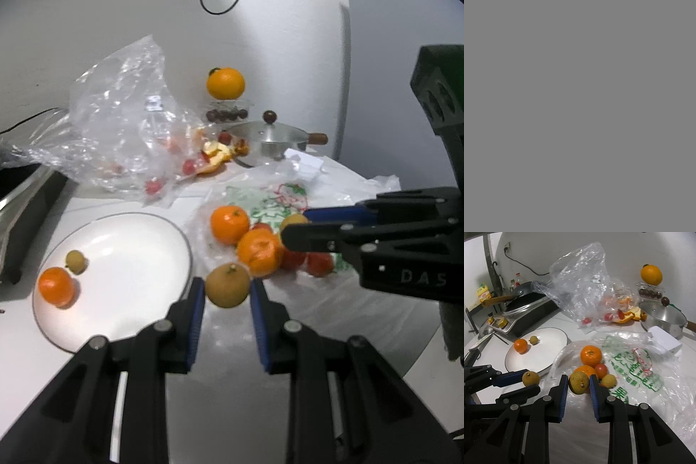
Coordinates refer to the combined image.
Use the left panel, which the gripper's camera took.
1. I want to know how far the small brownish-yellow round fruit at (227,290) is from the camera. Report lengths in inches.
4.4 inches
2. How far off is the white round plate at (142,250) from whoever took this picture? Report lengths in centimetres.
23.0 centimetres
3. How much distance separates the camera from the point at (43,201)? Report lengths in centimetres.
27.1 centimetres
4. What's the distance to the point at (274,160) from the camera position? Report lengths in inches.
15.2 inches
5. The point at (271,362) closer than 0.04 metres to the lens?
no
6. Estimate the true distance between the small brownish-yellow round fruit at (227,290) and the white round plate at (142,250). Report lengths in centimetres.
15.3 centimetres
